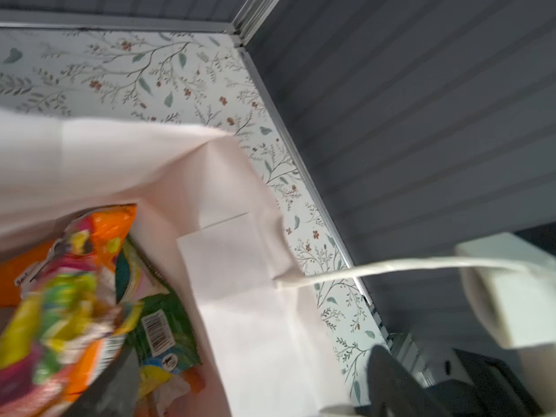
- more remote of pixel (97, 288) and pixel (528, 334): pixel (97, 288)
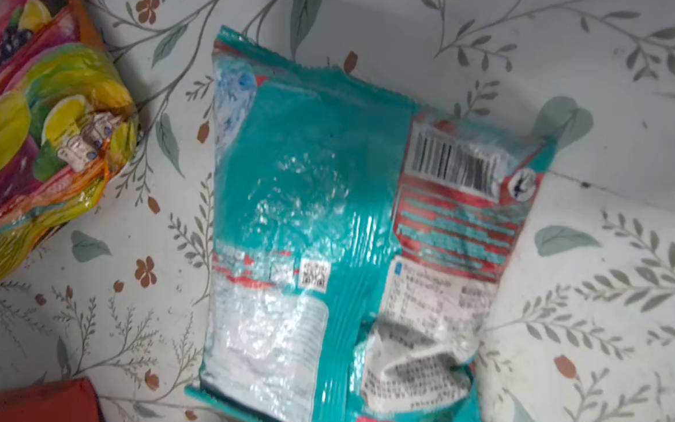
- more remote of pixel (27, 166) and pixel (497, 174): pixel (27, 166)
